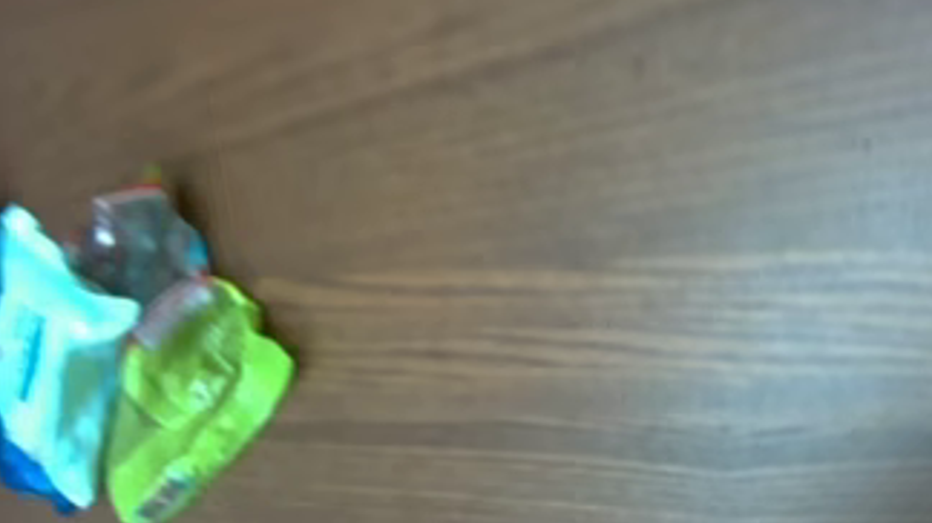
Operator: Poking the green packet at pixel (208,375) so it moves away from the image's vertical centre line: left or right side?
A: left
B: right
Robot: B
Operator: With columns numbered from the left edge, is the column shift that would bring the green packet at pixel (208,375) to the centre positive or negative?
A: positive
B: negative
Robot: A
